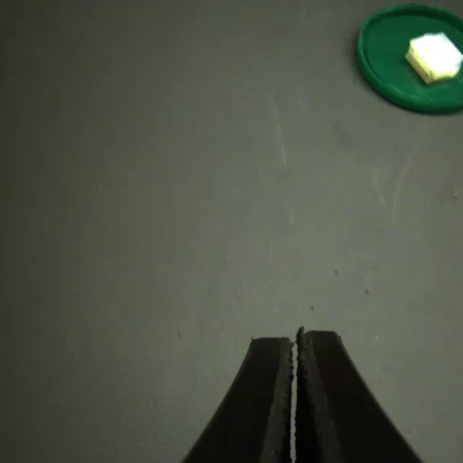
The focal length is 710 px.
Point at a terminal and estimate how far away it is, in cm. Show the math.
Pixel: (432, 54)
Endpoints: (417, 37), (451, 78)
Size in the image = sqrt((451 - 417)**2 + (78 - 37)**2) = 53 px
True size ~ 3.3 cm
Depth = focal length * true size / size in the image = 710 * 3.3 / 53 = 44.2 cm
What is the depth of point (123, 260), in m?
0.345
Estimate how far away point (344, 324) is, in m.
0.342
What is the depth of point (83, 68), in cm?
40.3
